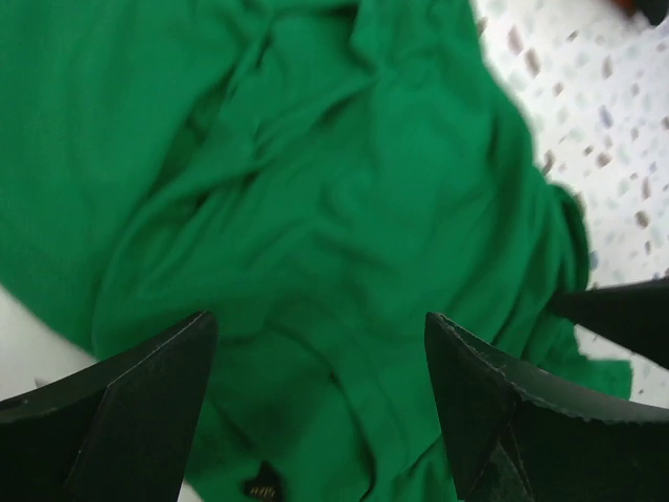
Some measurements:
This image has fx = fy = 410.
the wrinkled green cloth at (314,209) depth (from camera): 18.5 cm.
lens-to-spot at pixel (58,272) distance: 14.2 cm.
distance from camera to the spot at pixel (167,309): 14.5 cm.
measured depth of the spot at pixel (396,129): 21.1 cm.
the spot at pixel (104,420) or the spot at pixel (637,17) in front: The spot at pixel (104,420).
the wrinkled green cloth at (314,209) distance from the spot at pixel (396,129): 6.6 cm.
